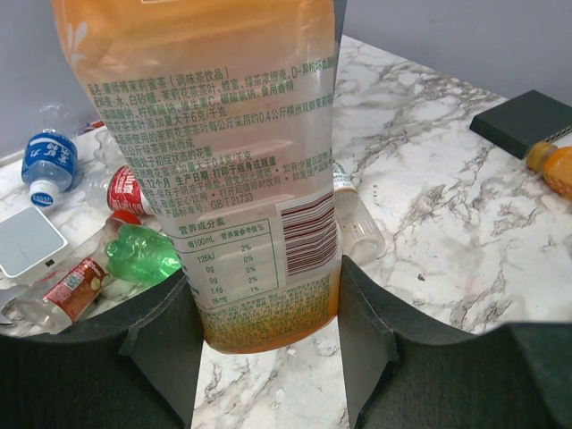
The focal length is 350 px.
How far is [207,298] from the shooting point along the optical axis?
10.8 cm

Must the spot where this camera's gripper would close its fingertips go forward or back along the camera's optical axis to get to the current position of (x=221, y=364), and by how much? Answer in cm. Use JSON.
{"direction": "forward", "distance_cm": 19.4}

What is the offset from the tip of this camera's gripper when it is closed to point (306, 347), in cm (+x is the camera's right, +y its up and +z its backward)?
(2.4, -11.1, -20.4)

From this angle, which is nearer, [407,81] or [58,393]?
[58,393]

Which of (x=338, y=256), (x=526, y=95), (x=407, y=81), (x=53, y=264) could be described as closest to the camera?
(x=338, y=256)

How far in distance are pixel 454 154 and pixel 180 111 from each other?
0.56 meters

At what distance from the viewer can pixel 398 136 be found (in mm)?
582

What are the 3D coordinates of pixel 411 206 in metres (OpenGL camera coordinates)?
(0.167, 0.016, -0.476)

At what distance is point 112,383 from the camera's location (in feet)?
0.21

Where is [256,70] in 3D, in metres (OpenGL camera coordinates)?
(-0.007, 0.033, -0.076)

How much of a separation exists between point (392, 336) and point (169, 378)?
0.202 ft

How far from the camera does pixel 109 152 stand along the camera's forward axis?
20.20 inches

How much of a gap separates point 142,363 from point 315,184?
0.198 feet

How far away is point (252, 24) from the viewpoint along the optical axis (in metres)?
0.07

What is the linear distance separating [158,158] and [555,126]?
26.07 inches

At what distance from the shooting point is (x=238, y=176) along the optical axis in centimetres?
8.8

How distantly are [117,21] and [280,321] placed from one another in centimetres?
9.4

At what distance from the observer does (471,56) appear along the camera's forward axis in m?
0.69

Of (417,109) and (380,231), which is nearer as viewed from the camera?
(380,231)

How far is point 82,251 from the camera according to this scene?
388 mm

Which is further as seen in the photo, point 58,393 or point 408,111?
point 408,111

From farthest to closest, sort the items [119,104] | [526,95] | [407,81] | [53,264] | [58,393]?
[407,81]
[526,95]
[53,264]
[119,104]
[58,393]

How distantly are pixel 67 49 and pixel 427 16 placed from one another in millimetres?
822

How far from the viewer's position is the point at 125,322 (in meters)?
0.08

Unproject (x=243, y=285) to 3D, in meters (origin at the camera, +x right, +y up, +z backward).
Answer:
(-0.014, -0.020, -0.107)

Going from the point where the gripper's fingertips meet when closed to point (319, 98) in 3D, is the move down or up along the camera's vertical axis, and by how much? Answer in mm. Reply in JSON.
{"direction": "up", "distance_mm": 48}

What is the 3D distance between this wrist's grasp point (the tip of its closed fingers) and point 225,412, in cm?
23.4
